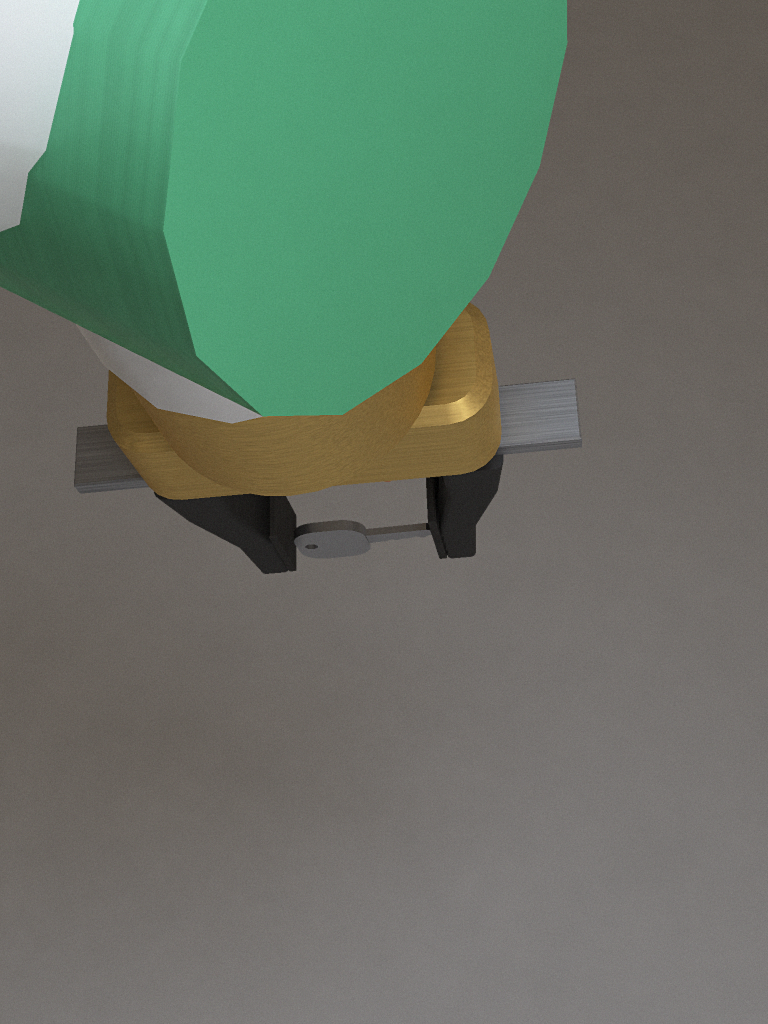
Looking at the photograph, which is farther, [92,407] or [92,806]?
[92,407]

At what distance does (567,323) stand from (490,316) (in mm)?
70

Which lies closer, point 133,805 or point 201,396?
point 201,396

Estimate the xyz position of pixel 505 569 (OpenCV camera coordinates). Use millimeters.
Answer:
(86, 41, 1019)

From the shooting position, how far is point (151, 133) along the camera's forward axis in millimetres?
181

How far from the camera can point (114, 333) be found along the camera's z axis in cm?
22.4

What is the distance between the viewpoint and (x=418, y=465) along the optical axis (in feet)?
1.172

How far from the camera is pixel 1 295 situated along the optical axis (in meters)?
1.305

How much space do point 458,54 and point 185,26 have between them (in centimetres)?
5.9

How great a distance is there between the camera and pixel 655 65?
186.2 centimetres

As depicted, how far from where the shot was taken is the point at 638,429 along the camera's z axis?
1.171 meters

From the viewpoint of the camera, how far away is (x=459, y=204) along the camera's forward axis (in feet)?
0.784

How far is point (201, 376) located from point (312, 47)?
0.051m

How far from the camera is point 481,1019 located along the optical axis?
728mm

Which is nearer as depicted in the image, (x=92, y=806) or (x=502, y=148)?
(x=502, y=148)

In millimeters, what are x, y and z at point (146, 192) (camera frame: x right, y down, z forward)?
(-30, -41, 185)

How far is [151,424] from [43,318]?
0.974m
